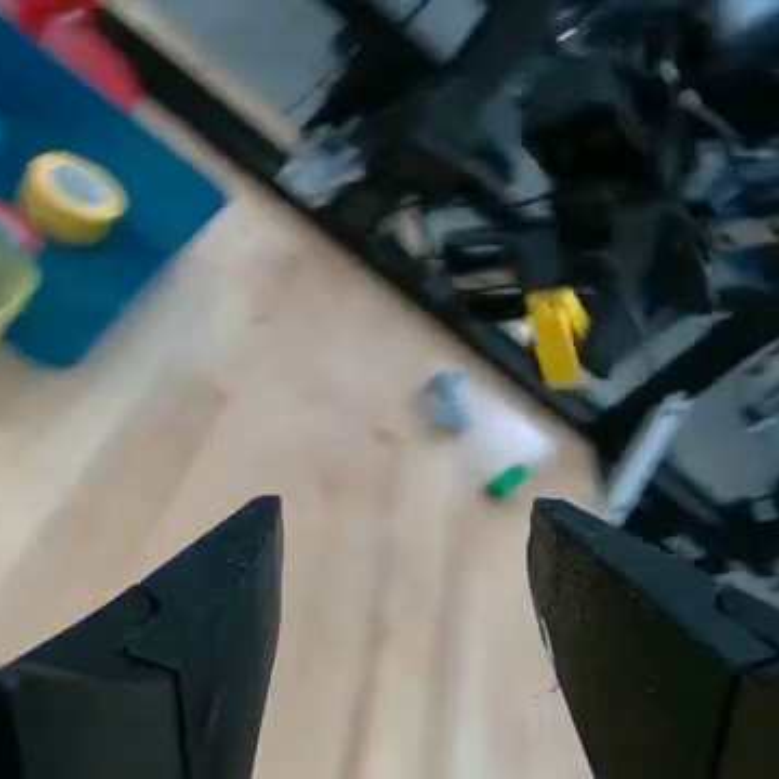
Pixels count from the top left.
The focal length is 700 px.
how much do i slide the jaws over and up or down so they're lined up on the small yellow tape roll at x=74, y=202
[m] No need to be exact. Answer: Left 0.18 m; up 0.02 m.
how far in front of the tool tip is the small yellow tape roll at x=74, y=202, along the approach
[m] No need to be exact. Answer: 0.36 m.
